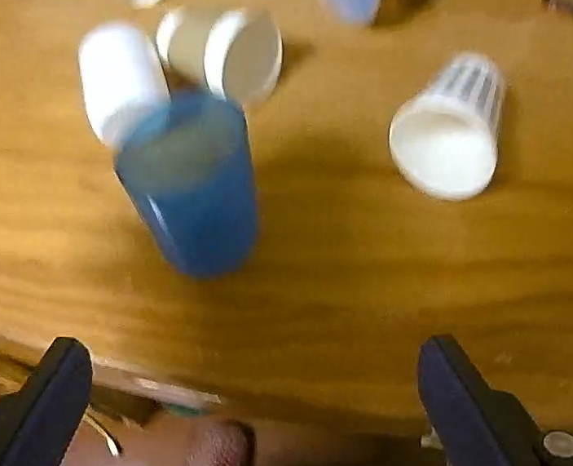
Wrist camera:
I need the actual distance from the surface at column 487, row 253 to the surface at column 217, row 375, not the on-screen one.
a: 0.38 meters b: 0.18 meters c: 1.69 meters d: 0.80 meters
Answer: b: 0.18 meters
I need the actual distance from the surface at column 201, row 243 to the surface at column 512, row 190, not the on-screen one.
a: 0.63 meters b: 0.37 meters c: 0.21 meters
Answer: c: 0.21 meters
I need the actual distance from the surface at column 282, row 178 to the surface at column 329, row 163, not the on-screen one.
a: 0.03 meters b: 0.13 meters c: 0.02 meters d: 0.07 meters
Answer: a: 0.03 meters
